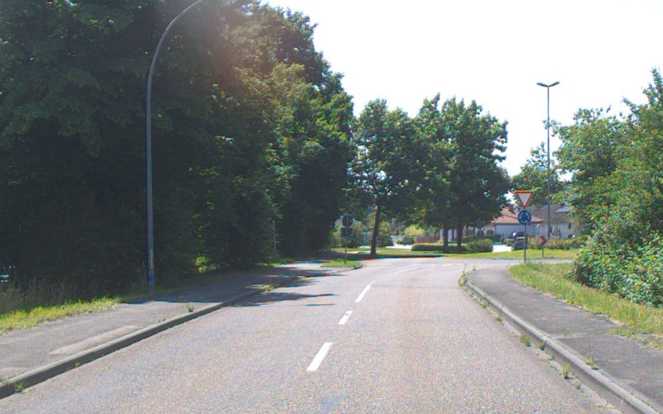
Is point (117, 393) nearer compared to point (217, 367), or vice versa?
point (117, 393)

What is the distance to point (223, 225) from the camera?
48096 millimetres

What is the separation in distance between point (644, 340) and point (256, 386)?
5.65 metres

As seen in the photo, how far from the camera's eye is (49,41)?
28.5m

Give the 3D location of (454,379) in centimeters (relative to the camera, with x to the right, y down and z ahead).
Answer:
(131, 177, 1095)

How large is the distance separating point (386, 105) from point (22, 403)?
63.8 meters

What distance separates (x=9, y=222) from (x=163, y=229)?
14.4ft

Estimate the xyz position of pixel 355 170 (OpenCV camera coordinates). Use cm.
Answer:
(162, -243, 7095)

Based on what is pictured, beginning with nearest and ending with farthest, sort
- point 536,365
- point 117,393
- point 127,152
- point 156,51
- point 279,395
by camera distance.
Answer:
point 279,395 → point 117,393 → point 536,365 → point 156,51 → point 127,152

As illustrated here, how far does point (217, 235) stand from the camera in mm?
48346

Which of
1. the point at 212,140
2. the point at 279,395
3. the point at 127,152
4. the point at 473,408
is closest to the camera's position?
the point at 473,408

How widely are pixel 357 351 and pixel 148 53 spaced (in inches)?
715

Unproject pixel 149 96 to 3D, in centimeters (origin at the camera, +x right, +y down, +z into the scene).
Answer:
(-465, -270, 2716)

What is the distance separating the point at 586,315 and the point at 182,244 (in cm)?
2237

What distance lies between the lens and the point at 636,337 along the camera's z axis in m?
13.6

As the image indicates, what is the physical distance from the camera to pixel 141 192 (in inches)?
1288

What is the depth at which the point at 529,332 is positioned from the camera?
15.1 meters

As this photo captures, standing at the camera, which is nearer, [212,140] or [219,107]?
[212,140]

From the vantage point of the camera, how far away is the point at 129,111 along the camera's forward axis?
29735mm

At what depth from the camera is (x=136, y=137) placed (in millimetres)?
30279

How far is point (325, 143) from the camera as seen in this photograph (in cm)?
6718

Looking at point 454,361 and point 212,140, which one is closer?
point 454,361

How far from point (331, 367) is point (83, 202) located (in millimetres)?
19923
